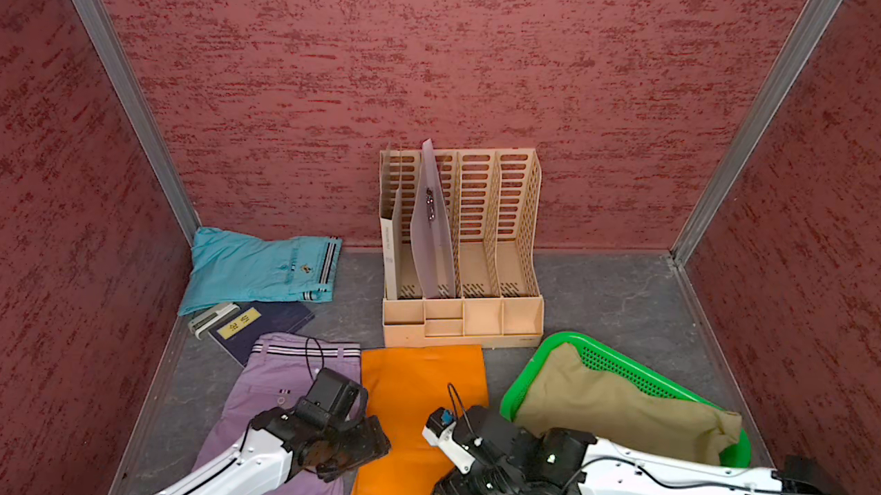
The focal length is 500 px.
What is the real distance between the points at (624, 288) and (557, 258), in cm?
17.1
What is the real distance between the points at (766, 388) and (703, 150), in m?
0.497
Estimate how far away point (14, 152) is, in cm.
69.0
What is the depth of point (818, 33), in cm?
84.0
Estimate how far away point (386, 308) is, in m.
1.010
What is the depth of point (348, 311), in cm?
111.8
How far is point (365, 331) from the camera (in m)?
1.085
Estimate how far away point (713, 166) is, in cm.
108.0
